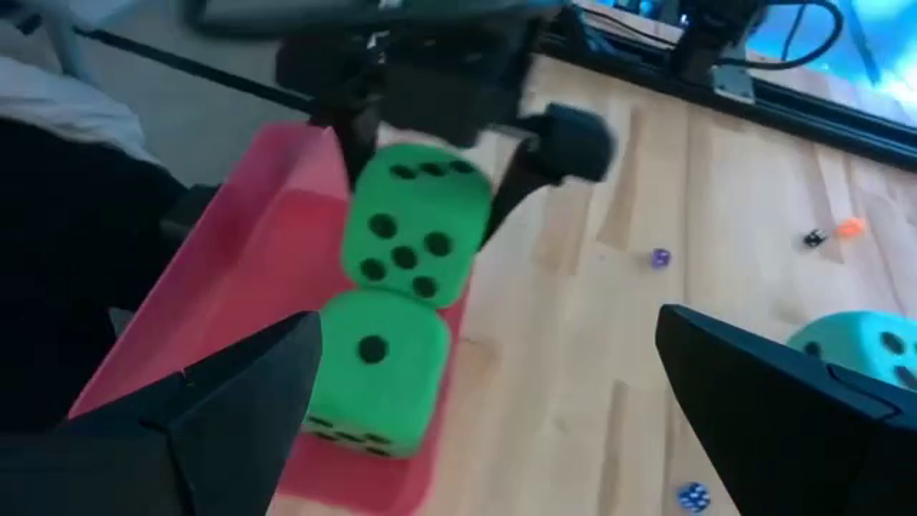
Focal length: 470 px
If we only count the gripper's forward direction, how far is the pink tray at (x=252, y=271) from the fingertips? About 238 mm
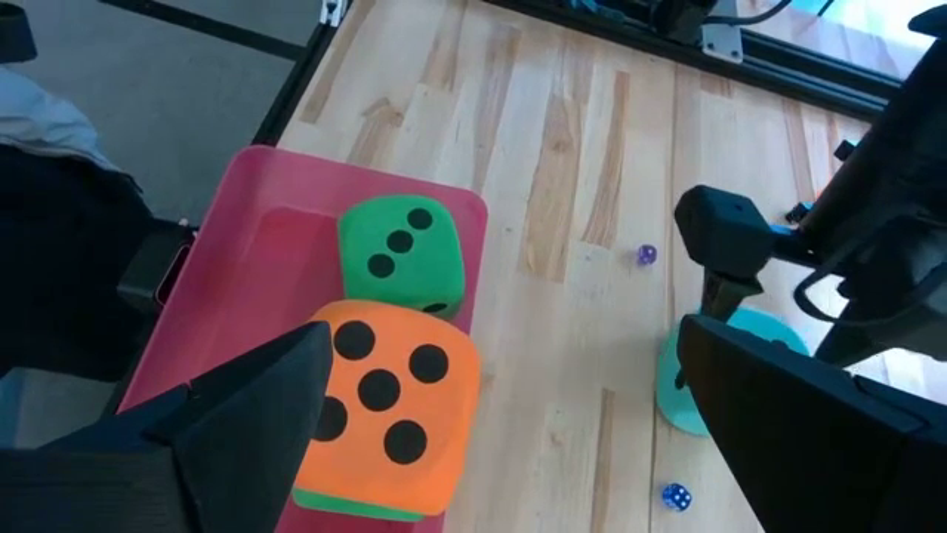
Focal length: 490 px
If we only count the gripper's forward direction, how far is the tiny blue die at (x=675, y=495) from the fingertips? About 173 mm
